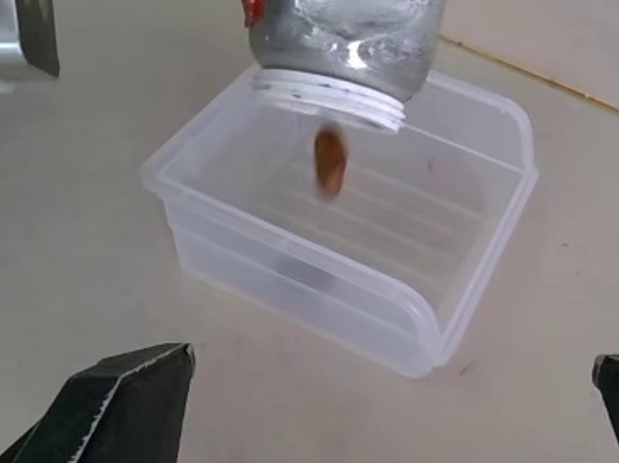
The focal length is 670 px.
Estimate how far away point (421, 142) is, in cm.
27.7
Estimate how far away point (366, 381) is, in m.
0.23
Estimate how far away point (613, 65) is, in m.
0.35
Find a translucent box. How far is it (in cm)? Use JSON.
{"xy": [415, 244], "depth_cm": 25.4}
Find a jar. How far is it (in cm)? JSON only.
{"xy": [342, 36], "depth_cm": 17.3}
